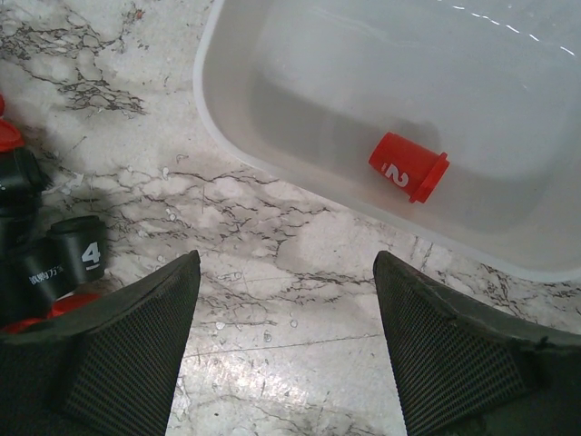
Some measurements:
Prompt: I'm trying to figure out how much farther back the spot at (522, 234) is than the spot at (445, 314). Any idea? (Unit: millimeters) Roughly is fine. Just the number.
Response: 154

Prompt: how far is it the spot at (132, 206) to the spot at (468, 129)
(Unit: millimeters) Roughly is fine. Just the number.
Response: 244

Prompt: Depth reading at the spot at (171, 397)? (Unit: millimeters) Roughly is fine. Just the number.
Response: 116

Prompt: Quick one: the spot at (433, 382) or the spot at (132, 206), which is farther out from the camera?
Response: spot at (132, 206)

